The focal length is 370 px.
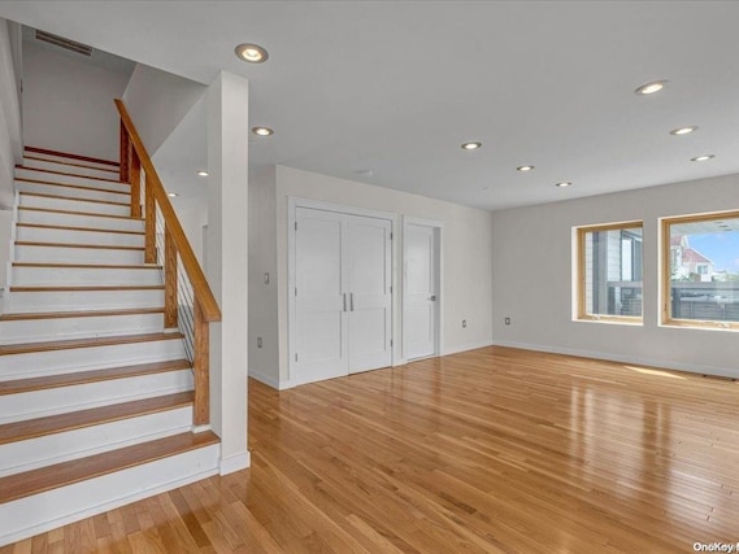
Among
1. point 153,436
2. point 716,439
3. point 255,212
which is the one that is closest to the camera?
point 153,436

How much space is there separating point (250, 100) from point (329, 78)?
0.67 meters

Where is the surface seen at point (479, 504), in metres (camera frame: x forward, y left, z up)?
(2.07, -0.60, -1.24)

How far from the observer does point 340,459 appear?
253 centimetres

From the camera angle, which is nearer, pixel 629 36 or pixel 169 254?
pixel 629 36

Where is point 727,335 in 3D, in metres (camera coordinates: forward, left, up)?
(4.83, -4.40, -0.72)

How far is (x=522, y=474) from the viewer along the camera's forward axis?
94.0 inches

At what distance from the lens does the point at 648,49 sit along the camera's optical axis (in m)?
2.16

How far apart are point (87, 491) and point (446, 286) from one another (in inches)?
204

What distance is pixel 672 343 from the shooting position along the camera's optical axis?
5237 millimetres

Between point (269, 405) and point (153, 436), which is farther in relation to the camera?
point (269, 405)

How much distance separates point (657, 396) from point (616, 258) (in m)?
2.55

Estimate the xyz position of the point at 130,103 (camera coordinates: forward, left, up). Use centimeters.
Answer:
(444, 295, 214)

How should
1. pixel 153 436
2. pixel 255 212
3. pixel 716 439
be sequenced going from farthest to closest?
1. pixel 255 212
2. pixel 716 439
3. pixel 153 436

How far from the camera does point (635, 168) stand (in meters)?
4.49

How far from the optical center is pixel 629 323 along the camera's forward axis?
5649 millimetres

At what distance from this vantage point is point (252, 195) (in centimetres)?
456

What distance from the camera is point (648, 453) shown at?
271 centimetres

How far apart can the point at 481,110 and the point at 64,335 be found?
356 cm

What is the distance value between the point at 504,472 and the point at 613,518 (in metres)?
0.58

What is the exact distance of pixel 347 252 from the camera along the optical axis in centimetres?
480

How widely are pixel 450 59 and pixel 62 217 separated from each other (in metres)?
3.73

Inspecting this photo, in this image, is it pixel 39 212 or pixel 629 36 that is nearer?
pixel 629 36
